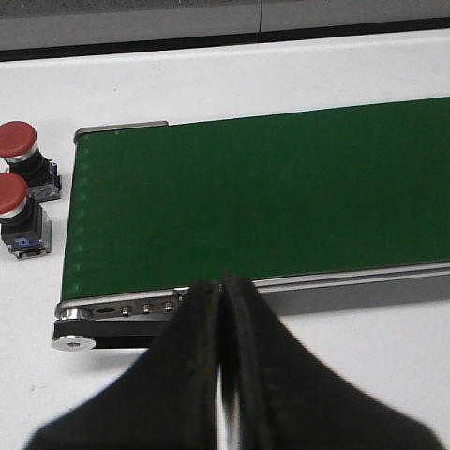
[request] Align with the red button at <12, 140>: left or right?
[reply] Left.
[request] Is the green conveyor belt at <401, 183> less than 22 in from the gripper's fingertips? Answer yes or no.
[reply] Yes.
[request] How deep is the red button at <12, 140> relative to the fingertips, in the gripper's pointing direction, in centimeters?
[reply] 27.7 cm.
